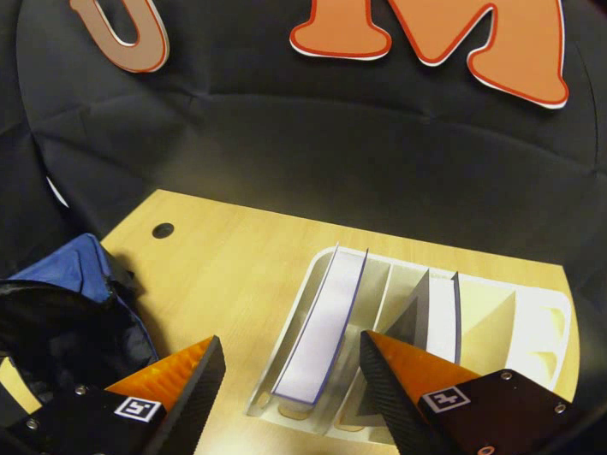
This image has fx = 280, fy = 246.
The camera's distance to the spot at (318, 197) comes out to 53 cm.
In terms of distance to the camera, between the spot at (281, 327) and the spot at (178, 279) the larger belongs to the spot at (178, 279).
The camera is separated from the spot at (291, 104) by 37 cm.
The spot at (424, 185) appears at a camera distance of 42 cm.
